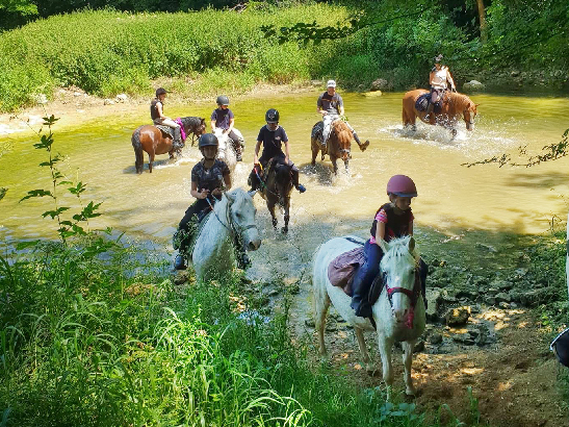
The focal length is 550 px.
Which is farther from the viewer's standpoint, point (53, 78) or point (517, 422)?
point (53, 78)

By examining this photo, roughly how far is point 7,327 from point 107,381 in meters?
1.12

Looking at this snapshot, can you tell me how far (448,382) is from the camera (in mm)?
5390

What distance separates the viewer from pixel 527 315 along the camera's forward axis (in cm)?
668

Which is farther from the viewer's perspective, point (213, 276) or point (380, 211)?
point (213, 276)

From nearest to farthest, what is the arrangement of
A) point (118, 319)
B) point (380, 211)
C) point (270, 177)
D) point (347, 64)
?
point (118, 319) < point (380, 211) < point (270, 177) < point (347, 64)

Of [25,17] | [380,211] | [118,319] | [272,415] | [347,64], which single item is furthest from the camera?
[25,17]

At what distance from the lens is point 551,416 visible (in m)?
4.58

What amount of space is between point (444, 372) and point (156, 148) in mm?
11264

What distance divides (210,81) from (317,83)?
5479 mm

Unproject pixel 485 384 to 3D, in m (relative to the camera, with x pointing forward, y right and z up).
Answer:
(5.24, 1.92, -1.63)

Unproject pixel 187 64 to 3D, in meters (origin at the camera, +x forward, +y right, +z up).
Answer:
(28.31, -4.94, 7.63)

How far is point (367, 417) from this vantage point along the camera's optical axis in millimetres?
4134

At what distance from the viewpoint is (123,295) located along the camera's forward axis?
207 inches

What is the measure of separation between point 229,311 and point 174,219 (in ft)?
20.8

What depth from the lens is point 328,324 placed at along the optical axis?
7104 millimetres

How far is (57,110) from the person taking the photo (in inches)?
921

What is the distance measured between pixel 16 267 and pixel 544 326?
5.62 m

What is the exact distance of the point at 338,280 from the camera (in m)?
5.66

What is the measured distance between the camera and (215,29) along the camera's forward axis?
29085mm

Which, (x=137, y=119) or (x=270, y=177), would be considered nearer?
(x=270, y=177)

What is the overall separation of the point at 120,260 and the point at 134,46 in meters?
23.9

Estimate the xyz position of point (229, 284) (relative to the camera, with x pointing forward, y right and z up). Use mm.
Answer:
(6047, -602, -779)
